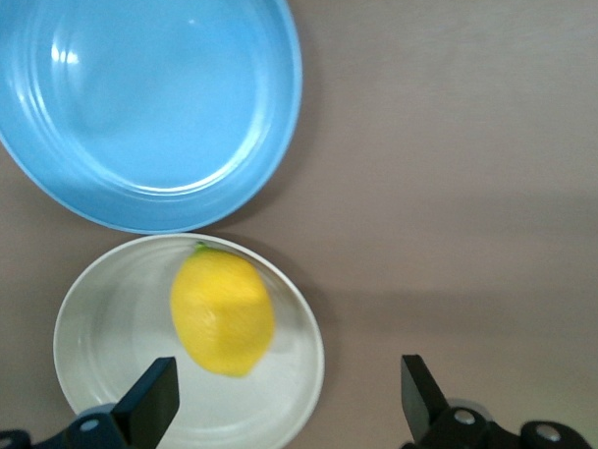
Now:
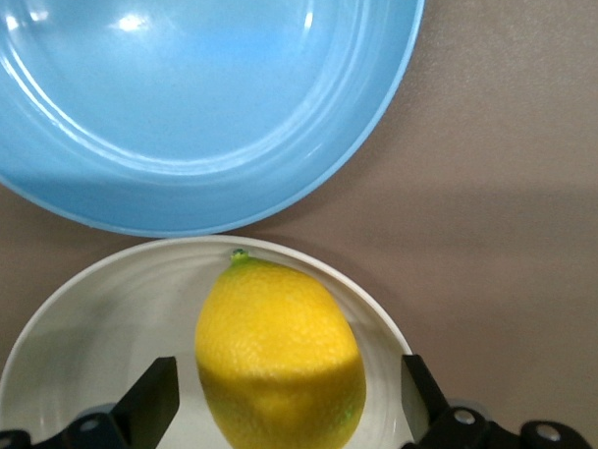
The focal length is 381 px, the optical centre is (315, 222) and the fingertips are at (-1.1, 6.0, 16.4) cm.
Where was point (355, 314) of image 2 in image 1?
[273, 282]
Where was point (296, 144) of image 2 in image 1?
[232, 178]
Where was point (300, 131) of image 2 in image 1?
[235, 169]
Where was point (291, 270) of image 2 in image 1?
[230, 254]
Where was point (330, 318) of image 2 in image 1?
[248, 283]
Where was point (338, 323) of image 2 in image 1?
[253, 286]
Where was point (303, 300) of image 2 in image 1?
[232, 271]
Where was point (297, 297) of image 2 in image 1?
[228, 269]
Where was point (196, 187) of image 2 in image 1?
[172, 203]
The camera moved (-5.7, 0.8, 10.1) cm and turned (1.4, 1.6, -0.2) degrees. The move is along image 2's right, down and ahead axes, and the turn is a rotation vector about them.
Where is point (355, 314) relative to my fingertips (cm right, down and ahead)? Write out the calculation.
Same point in image 1: (273, 282)
Lens distortion: small
With the camera's turn undone = (273, 282) rotated by (-1.4, -1.6, 0.2) degrees = (262, 292)
Disparity in x = 262 - 355 = -93 px
Pixels from centre = 262 - 315 = -53 px
Depth = (focal length · move right - pixels from centre · move ahead) / disparity = (381 · (-5.7) - (-53) · 10.1) / (-93) = (-2171.7 - (-535.3)) / (-93) = -1636.4 / (-93) = 17.6 cm
Right of the camera = (x - centre x) · depth / focal length = (355 - 315) · 17.6 / 381 = 1.8 cm
Down from the camera = (y - centre y) · depth / focal length = (314 - 222) · 17.6 / 381 = 4.2 cm
From the fingertips = (right, down, depth) - fingertips = (1.8, 4.2, 17.6) - (-1.1, 6.0, 16.4) = (2.9, -1.8, 1.2) cm
Between the fingers? maybe
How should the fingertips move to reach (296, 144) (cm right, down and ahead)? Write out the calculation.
Same point in image 1: (232, 178)
Lens distortion: small
With the camera's turn undone = (232, 178) rotated by (-1.4, -1.6, 0.2) degrees = (221, 187)
Disparity in x = 221 - 296 = -75 px
Pixels from centre = 221 - 315 = -94 px
Depth = (focal length · move right - pixels from centre · move ahead) / disparity = (381 · (-5.7) - (-94) · 10.1) / (-75) = (-2171.7 - (-949.4)) / (-75) = -1222.3 / (-75) = 16.3 cm
Right of the camera = (x - centre x) · depth / focal length = (296 - 315) · 16.3 / 381 = -0.8 cm
Down from the camera = (y - centre y) · depth / focal length = (144 - 222) · 16.3 / 381 = -3.3 cm
From the fingertips = (right, down, depth) - fingertips = (-0.8, -3.3, 16.3) - (-1.1, 6.0, 16.4) = (0.3, -9.3, -0.1) cm
Between the fingers? no
